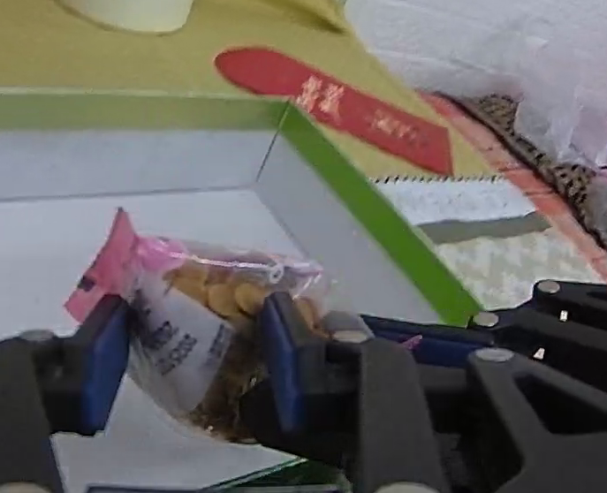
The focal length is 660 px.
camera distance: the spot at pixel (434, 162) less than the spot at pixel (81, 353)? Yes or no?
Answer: no
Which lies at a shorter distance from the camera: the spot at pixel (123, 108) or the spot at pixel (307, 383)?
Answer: the spot at pixel (307, 383)
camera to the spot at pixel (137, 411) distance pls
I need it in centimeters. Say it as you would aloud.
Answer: twenty-five centimetres
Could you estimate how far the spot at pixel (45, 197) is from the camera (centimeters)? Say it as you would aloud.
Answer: thirty-three centimetres
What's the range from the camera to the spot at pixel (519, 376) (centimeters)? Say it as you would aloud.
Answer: ten centimetres
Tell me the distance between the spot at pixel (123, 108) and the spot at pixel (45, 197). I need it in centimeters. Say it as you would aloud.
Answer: six centimetres
